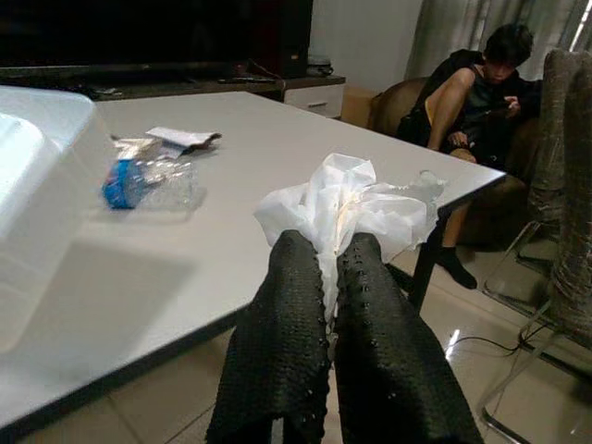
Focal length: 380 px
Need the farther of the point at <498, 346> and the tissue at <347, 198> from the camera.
the point at <498, 346>
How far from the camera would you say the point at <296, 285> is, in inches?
around 2.7 inches
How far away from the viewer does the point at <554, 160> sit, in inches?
around 46.4 inches
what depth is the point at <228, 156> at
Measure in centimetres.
around 55.6 centimetres
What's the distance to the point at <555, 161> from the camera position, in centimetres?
around 117.7 centimetres
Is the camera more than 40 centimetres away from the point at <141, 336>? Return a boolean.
false
